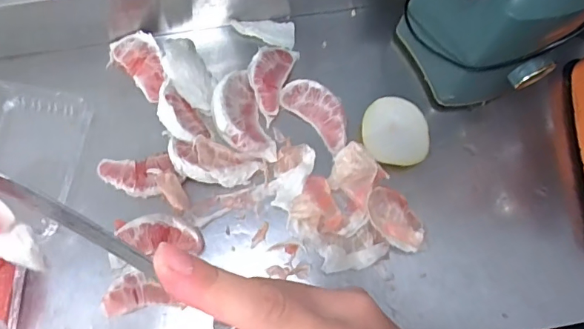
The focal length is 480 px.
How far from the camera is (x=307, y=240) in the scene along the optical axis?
20.81 inches

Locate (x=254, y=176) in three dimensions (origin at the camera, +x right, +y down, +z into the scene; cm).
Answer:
(-4.3, 1.4, 54.5)

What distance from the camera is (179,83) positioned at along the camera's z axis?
1.817 feet

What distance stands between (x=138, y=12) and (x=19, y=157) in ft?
0.72

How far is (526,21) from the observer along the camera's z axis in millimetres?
416

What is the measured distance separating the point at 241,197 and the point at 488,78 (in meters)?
0.30

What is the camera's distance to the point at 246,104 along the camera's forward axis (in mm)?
558

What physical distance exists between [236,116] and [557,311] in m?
0.42

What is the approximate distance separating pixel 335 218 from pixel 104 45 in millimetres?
356

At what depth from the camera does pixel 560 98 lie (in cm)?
60.3

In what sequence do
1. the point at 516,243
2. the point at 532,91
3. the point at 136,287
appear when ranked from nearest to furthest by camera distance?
1. the point at 136,287
2. the point at 516,243
3. the point at 532,91

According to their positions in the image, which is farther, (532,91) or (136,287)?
(532,91)

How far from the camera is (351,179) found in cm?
54.2

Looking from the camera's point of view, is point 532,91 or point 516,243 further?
point 532,91

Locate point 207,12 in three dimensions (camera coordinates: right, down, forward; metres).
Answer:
(-0.106, -0.189, 0.593)

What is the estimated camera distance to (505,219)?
1.811 ft

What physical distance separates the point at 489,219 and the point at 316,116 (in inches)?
9.14

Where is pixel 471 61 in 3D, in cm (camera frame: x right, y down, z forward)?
(18.4, -10.6, 48.6)

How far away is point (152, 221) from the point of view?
0.52 metres

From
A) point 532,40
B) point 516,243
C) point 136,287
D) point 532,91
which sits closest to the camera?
point 532,40

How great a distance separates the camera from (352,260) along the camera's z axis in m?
0.52

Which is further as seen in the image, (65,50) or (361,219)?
(65,50)

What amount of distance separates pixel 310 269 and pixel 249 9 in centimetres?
32.4
